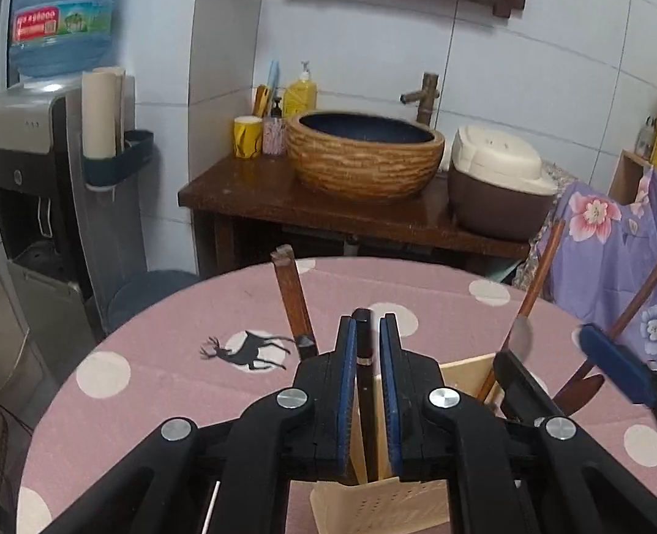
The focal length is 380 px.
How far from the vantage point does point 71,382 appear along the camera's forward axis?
1.117ft

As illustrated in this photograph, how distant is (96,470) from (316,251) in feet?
2.79

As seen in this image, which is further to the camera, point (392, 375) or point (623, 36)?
point (623, 36)

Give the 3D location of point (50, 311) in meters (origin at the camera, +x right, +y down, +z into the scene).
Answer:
(-0.725, 0.134, 0.775)

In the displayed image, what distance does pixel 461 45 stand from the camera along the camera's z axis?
913mm

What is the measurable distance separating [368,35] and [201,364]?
0.99m

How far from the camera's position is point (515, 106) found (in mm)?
978

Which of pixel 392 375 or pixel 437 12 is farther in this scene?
pixel 437 12

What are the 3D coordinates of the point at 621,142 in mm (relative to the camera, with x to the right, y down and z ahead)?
(1001, -410, 949)

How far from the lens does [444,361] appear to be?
17.19 inches

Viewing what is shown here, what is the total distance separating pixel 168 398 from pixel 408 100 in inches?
35.01

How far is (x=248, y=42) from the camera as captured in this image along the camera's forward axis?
945 millimetres

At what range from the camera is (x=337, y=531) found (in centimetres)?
21.5

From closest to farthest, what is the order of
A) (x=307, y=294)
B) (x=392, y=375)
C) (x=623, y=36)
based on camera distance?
(x=392, y=375) < (x=307, y=294) < (x=623, y=36)

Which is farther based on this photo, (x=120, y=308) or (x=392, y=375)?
(x=120, y=308)

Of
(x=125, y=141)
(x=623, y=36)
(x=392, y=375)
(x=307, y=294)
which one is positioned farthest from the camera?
(x=623, y=36)

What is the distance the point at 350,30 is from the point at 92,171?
0.81 m

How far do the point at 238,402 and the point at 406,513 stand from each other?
0.690 feet

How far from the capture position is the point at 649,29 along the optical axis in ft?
2.32

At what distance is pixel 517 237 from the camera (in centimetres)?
71.9

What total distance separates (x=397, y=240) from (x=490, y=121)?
553mm

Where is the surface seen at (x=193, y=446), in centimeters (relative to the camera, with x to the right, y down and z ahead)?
(-2.9, 3.8, 6.8)

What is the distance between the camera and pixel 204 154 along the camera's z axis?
89.2cm
